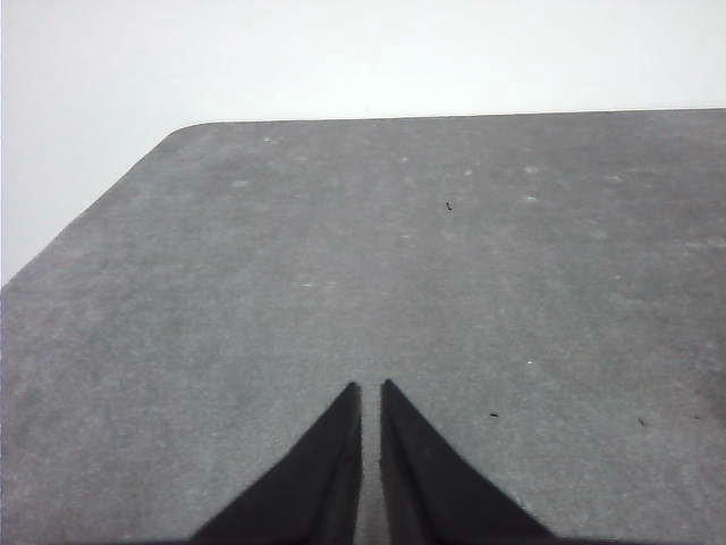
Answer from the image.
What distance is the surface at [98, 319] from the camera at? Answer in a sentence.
The distance from the camera to the surface at [98, 319] is 35.0cm.
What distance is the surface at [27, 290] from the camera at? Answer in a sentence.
The distance from the camera to the surface at [27, 290] is 38.5cm.
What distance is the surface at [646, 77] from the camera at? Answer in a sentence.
The distance from the camera to the surface at [646, 77] is 68.3cm.
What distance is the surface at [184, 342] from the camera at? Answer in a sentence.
The distance from the camera to the surface at [184, 342] is 32.6cm.
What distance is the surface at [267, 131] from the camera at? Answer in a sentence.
The distance from the camera to the surface at [267, 131] is 69.0cm.
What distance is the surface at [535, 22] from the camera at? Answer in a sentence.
The distance from the camera to the surface at [535, 22] is 64.8cm.
